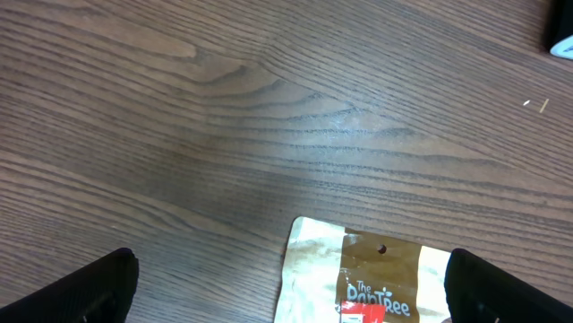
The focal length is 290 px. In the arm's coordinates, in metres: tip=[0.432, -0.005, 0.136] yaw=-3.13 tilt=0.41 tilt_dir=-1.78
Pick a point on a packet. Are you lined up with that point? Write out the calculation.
Packet: pixel (346, 265)
Spot straight below the gripper: (270, 192)
Gap right in the image ≈ 0.064 m
Gap up in the image ≈ -0.062 m
Image right, in the arm's axes = (cos(yaw), sin(yaw)) = (cos(-3.13), sin(-3.13)) = (-1.000, -0.012)
Image up, in the arm's axes = (-sin(yaw), cos(yaw)) = (0.012, -1.000)
Move = gap right × image right + gap up × image up = 0.064 × (-1.000, -0.012) + (-0.062) × (0.012, -1.000) = (-0.065, 0.061) m
New position = tip + move = (0.432, -0.005) + (-0.065, 0.061) = (0.367, 0.056) m
Length of the move = √((-0.065)² + 0.061²) = 0.089 m
Lined up (within 0.02 m)? 0.089 ≥ 0.02, so no
